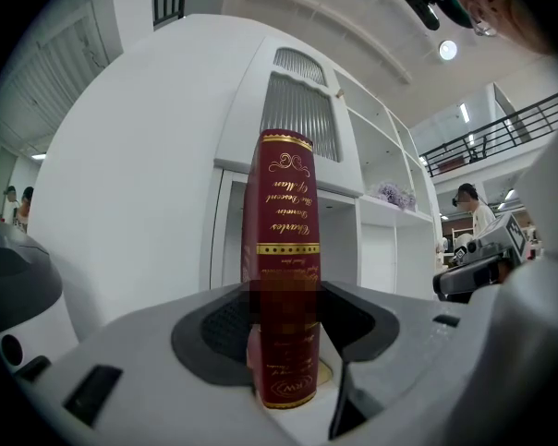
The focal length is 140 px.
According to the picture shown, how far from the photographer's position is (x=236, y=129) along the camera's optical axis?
0.191 meters

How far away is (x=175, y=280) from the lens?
322 mm

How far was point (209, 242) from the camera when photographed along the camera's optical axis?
17.5 centimetres

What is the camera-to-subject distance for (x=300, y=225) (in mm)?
85

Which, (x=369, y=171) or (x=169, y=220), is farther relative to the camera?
(x=369, y=171)

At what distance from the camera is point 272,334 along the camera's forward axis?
74 mm

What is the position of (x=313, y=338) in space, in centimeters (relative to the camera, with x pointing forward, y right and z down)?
(7.8, 2.3, 7.9)

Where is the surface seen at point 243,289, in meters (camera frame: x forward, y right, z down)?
(0.077, -0.021, 0.039)

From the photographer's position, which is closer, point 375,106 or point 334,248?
point 334,248

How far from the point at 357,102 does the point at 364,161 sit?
32.9cm

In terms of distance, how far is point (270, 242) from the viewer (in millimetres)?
82

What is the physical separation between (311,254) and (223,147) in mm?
191

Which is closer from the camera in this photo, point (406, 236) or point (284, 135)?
point (284, 135)

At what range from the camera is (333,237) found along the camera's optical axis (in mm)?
331

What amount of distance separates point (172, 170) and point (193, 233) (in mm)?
202

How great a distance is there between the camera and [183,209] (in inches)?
13.65

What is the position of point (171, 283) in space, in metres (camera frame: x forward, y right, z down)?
(0.318, -0.298, 0.169)

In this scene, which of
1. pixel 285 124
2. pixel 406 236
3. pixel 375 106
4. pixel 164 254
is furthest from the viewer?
pixel 406 236

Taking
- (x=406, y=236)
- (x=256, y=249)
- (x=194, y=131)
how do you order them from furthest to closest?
1. (x=406, y=236)
2. (x=194, y=131)
3. (x=256, y=249)

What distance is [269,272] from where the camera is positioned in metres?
0.079

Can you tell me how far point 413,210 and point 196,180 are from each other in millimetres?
793

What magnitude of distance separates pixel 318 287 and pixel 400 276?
99.9 cm
